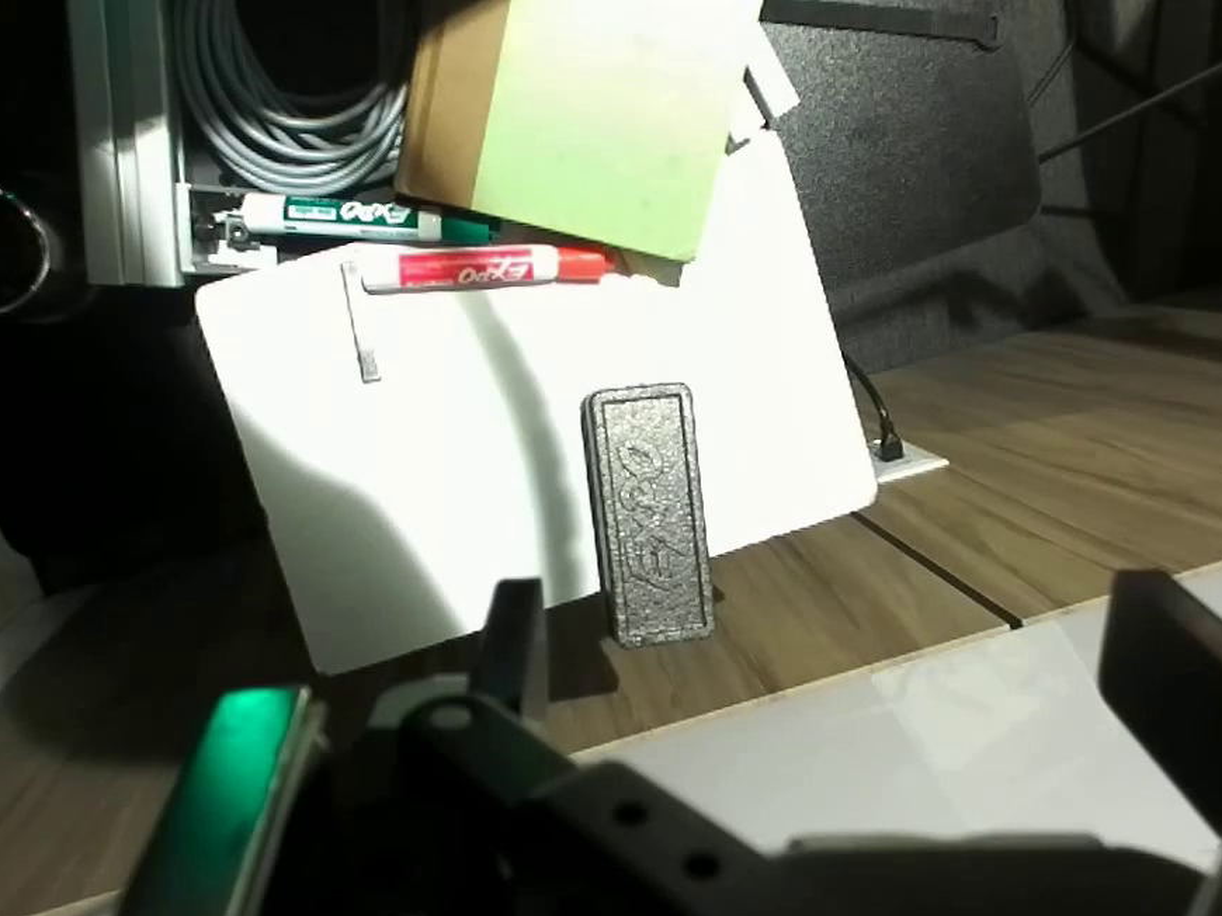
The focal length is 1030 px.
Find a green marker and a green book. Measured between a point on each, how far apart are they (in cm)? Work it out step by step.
Green marker: at (274, 215), depth ~ 49.1 cm
Green book: at (568, 89), depth ~ 47.9 cm
Gap in the image plane ~ 15.1 cm
Depth gap = 49.1 - 47.9 = 1.2 cm
Total distance = sqrt(gap in the image plane**2 + depth gap**2) = sqrt(15.1**2 + 1.2**2) = 15.1 cm
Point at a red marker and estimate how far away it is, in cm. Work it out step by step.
Pixel: (493, 264)
Edge pixels: (360, 273), (609, 260)
Apparent size = sqrt((609 - 360)**2 + (273 - 260)**2) = 249 px
Real size ~ 12.0 cm
Distance from the camera = focal length * real size / apparent size = 1030 * 12.0 / 249 = 49.6 cm
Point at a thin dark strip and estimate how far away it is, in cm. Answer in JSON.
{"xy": [879, 531], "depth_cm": 98.9}
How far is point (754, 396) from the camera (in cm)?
52.9
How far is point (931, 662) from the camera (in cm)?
72.2
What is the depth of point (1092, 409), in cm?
117.8
